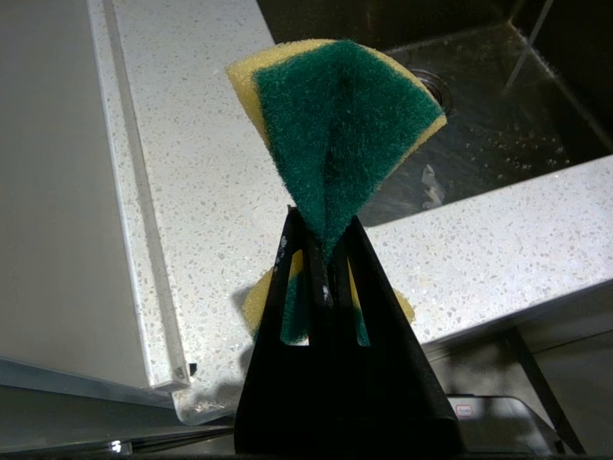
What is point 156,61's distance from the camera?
377 millimetres

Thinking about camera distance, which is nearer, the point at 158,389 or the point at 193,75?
the point at 158,389

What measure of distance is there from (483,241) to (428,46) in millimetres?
501

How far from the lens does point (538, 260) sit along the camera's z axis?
327 millimetres

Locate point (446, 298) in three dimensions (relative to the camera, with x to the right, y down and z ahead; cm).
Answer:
(10.2, 5.1, 30.9)

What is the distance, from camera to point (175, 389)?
10.18 inches

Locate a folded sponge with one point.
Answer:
[341, 121]

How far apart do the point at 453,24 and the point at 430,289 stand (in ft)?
1.86

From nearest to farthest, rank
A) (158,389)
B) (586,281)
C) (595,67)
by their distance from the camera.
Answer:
(158,389) → (586,281) → (595,67)

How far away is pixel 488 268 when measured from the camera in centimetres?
32.1

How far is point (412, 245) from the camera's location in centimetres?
32.4

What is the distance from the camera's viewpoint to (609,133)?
642 millimetres

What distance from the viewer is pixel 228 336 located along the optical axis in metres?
0.28

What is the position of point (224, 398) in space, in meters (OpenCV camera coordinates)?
(-0.055, 0.112, 0.268)

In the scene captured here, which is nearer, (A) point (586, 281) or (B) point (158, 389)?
(B) point (158, 389)

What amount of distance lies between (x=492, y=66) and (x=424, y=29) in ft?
0.42

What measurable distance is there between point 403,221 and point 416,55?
1.578ft

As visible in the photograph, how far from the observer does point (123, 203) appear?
0.27 metres
